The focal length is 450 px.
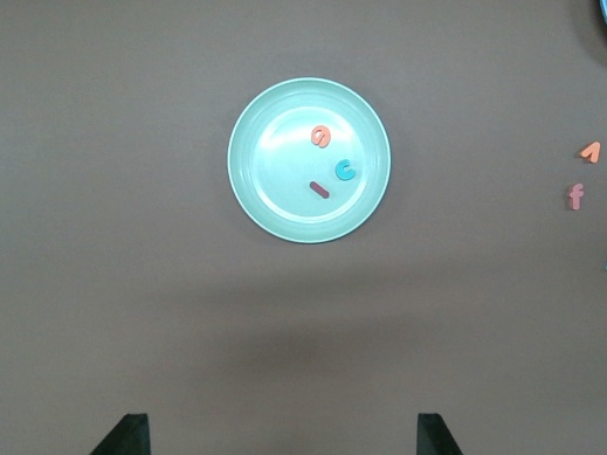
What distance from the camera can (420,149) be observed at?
22.66 inches

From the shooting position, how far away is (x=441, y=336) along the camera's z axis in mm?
600

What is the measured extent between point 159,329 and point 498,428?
0.489 m

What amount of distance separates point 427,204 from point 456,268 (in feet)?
0.310

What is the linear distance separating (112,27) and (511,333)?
0.643 m

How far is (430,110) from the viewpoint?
570 millimetres

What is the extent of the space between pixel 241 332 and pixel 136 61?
36.6 centimetres

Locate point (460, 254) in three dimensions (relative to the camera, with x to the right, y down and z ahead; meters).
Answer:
(0.206, 0.036, 0.589)

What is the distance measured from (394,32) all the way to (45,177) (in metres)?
0.473

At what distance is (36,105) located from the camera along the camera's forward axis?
1.883 feet

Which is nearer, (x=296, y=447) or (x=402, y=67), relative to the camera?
(x=402, y=67)

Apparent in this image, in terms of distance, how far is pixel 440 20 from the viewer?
0.559 m

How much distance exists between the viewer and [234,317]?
1.967ft

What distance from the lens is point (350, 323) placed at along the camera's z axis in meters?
0.599

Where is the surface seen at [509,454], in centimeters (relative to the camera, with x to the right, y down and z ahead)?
(29.2, 32.2, 61.6)

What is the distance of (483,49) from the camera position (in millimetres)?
562

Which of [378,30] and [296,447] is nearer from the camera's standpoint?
[378,30]

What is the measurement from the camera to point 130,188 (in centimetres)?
58.3

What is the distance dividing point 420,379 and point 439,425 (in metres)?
0.509

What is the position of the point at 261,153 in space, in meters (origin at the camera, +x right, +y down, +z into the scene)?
(-0.052, -0.091, 0.571)
